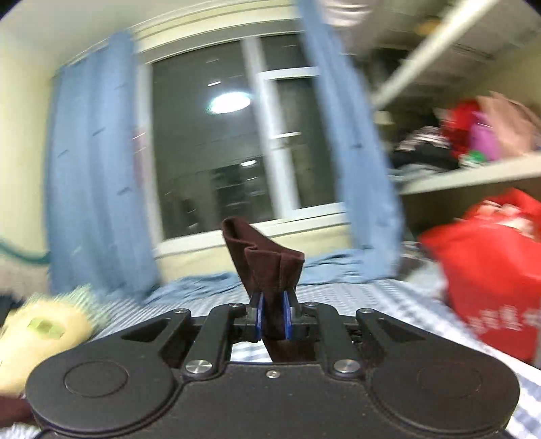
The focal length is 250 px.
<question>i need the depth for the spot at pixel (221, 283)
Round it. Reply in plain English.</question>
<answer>Looking through the camera, the spot at pixel (221, 283) is about 130 cm away.</answer>
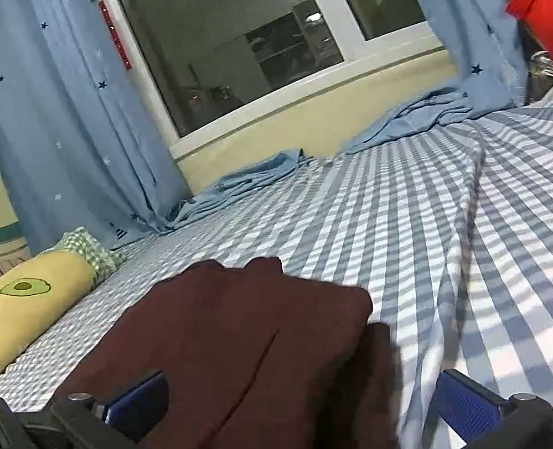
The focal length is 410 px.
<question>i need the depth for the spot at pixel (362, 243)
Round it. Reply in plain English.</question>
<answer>Looking through the camera, the spot at pixel (362, 243) is about 49 cm away.</answer>
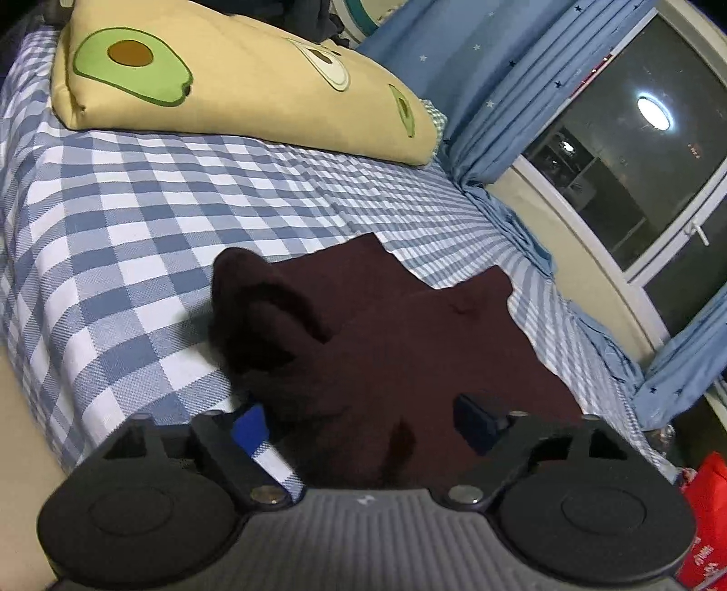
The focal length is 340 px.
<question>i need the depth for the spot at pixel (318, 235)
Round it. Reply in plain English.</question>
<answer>Looking through the camera, the spot at pixel (318, 235) is about 30 cm away.</answer>
